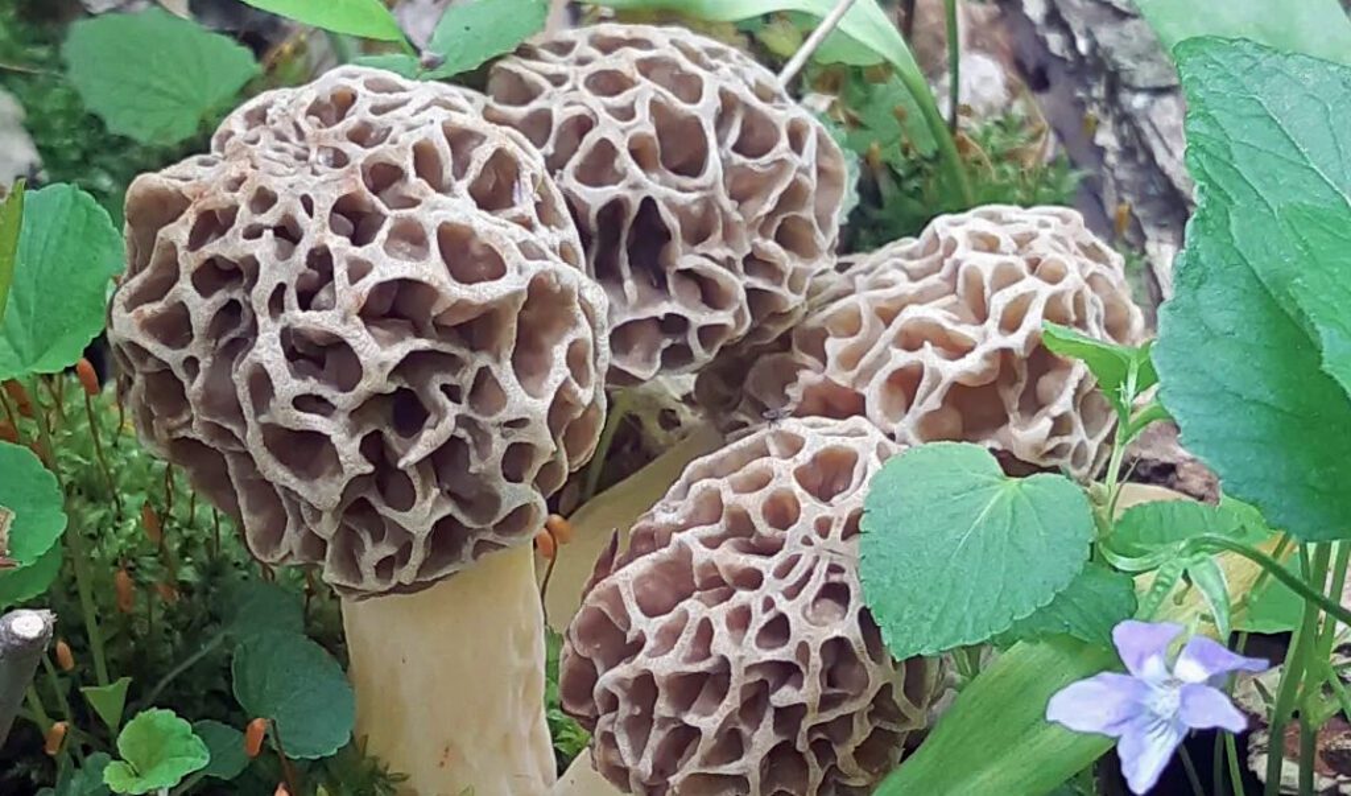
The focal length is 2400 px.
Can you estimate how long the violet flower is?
0.8 inches
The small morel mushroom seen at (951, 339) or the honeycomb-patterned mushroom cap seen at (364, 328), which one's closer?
the honeycomb-patterned mushroom cap
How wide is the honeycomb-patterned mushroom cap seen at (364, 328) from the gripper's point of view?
2.2 inches
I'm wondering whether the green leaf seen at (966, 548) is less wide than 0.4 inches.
no
